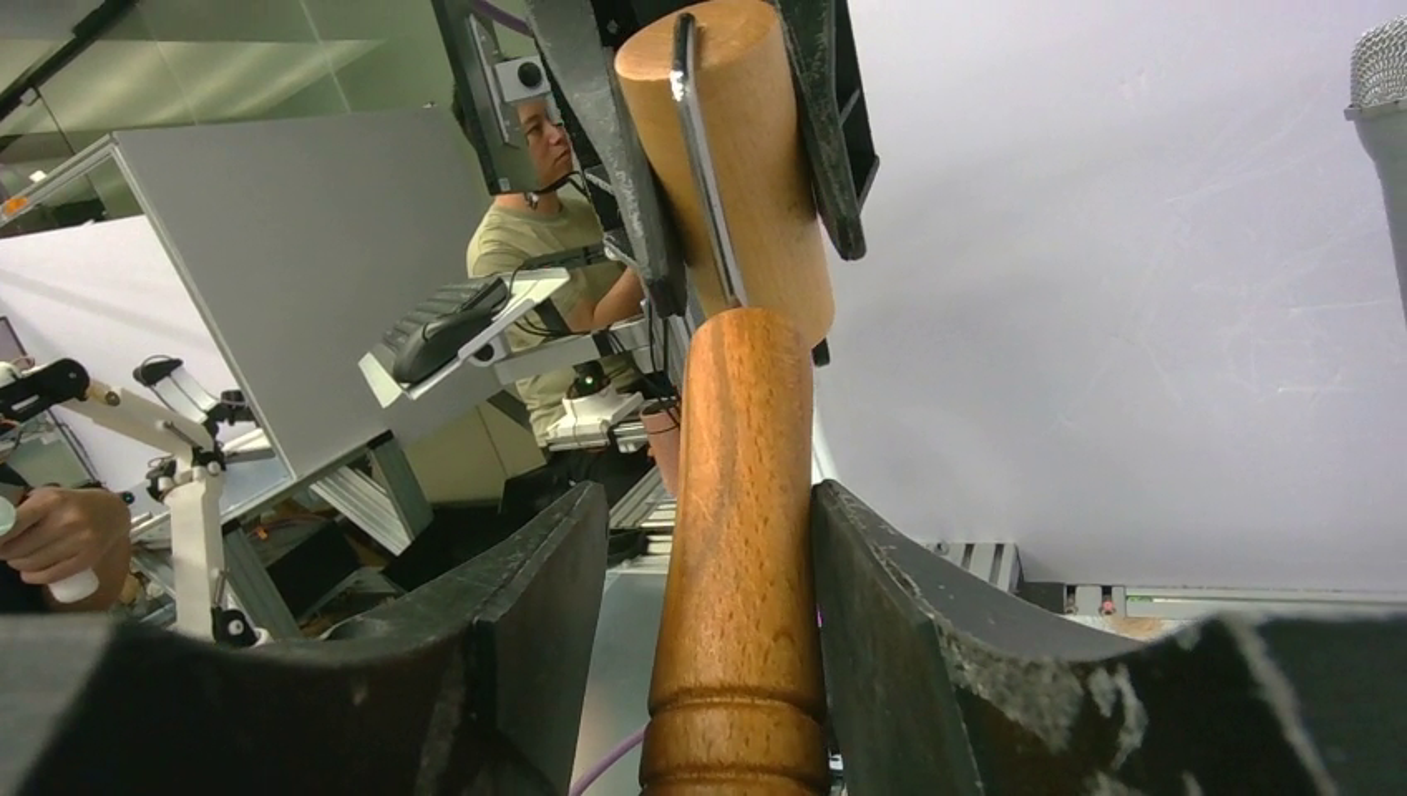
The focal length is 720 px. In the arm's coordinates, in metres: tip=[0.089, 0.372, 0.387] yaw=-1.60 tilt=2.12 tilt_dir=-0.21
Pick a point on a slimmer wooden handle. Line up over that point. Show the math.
Slimmer wooden handle: at (735, 742)
Spot straight below the gripper: (706, 494)
Gap right in the image ≈ 0.000 m
Gap up in the image ≈ -0.052 m
Image right, in the arm's axes = (cos(yaw), sin(yaw)) = (cos(-1.60), sin(-1.60)) = (-0.029, -1.000)
Image up, in the arm's axes = (-sin(yaw), cos(yaw)) = (1.000, -0.029)
Move = gap right × image right + gap up × image up = 0.000 × (-0.029, -1.000) + (-0.052) × (1.000, -0.029) = (-0.052, 0.002) m
Target = tip + move = (0.089, 0.372) + (-0.052, 0.002) = (0.037, 0.374) m
Length of the move = √((-0.052)² + 0.002²) = 0.052 m
Already lined up (within 0.02 m)? 0.052 ≥ 0.02, so no
